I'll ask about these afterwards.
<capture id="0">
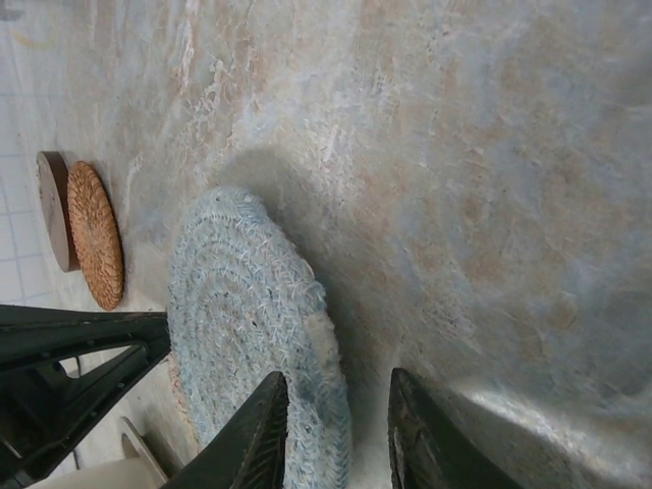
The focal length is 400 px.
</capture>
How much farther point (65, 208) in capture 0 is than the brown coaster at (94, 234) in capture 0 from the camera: 4.3 cm.
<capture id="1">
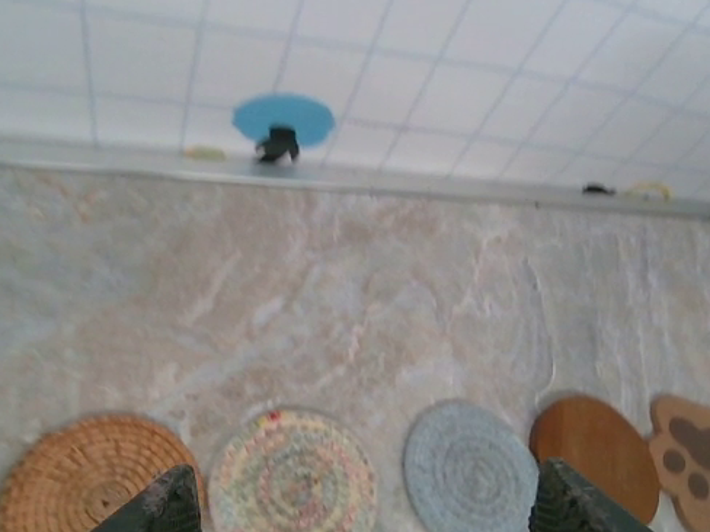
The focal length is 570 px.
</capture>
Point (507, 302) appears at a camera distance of 50.6 cm.
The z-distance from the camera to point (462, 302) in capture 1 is 48.9 cm.
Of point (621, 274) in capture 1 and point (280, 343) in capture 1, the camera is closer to point (280, 343) in capture 1.
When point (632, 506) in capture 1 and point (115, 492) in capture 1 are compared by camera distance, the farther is point (632, 506) in capture 1.
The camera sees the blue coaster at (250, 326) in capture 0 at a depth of 11.7 cm.
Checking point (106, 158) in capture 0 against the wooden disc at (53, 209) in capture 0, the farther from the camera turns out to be the wooden disc at (53, 209) in capture 0.
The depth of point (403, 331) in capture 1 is 45.2 cm.
